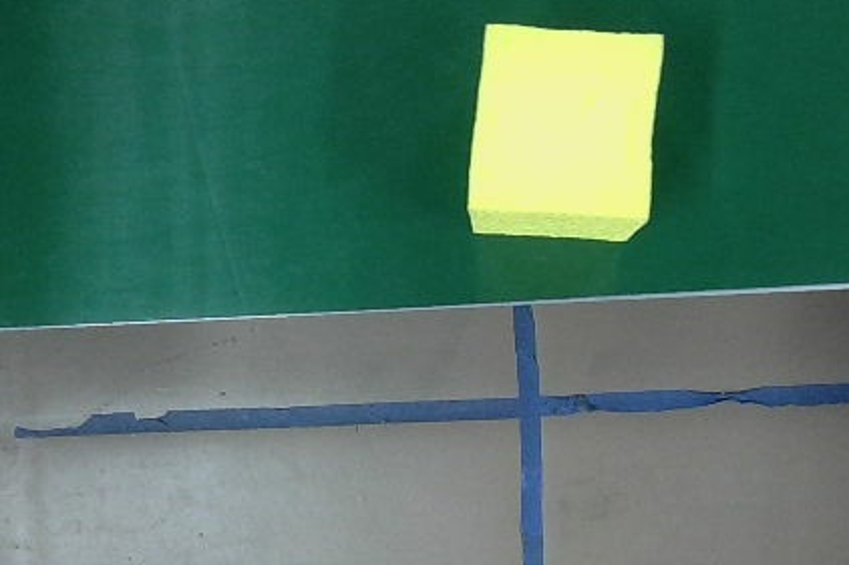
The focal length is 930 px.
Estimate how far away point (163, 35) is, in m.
0.375
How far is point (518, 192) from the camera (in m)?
0.333
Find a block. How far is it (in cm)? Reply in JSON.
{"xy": [560, 167], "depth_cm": 33.1}
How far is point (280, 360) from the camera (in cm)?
45.9
